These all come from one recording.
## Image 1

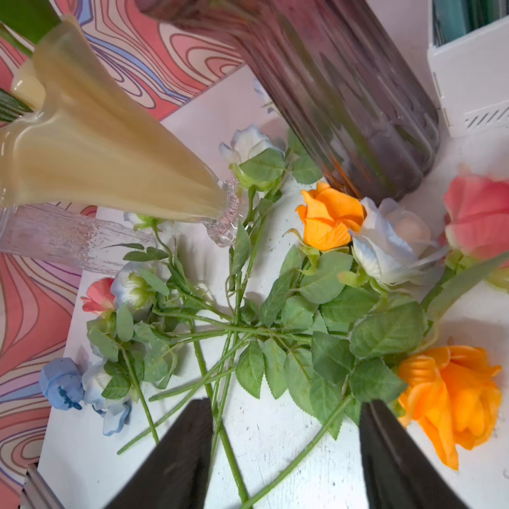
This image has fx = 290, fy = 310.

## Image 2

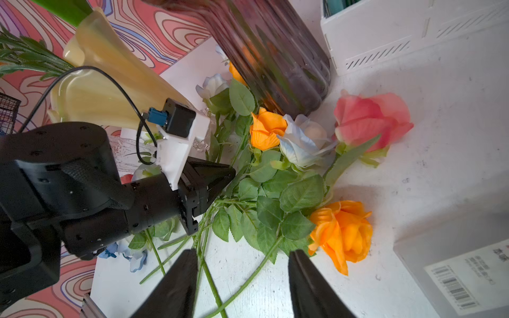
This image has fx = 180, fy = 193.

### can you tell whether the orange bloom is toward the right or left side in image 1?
right

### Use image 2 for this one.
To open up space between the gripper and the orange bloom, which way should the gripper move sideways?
left

